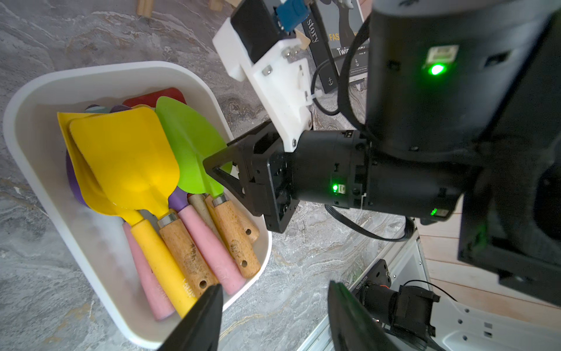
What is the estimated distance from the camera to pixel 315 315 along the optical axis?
35.7 cm

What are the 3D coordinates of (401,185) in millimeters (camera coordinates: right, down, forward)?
(72, 3, 112)

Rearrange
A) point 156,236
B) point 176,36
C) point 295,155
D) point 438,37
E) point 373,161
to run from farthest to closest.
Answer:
point 176,36, point 156,236, point 295,155, point 373,161, point 438,37

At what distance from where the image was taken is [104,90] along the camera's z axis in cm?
17.2

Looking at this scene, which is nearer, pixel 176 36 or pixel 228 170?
pixel 228 170

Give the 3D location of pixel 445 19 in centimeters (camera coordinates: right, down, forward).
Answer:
(5.3, -4.7, 6.1)

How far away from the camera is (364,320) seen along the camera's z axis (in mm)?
68

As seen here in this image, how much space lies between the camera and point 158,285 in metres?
0.20

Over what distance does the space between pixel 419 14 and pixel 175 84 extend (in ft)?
0.69

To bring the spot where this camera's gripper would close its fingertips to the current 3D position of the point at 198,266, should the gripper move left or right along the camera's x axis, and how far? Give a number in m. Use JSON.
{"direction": "left", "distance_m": 0.076}

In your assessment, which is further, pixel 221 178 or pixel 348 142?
pixel 221 178

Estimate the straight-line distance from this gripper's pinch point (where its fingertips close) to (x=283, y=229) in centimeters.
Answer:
5.4

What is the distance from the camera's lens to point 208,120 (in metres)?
0.22

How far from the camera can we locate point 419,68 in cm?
7.0

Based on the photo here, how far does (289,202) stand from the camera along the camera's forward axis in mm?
150

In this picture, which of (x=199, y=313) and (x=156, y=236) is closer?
(x=199, y=313)

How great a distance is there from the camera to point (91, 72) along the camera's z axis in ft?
0.53

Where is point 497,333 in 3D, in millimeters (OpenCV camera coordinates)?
(293, 188, 257)

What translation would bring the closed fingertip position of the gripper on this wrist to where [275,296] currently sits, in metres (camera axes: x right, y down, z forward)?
(0.001, 0.126, 0.221)

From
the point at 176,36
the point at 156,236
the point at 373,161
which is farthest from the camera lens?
the point at 176,36

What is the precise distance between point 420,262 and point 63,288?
2.542 ft

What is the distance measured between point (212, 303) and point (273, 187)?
6.9 cm

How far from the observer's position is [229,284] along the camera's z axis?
0.695 feet

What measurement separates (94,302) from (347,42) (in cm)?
56.1

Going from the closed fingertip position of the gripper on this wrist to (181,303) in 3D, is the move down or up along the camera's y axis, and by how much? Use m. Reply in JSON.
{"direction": "down", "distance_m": 0.062}

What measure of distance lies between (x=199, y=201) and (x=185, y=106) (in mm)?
96

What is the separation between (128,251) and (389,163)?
263 millimetres
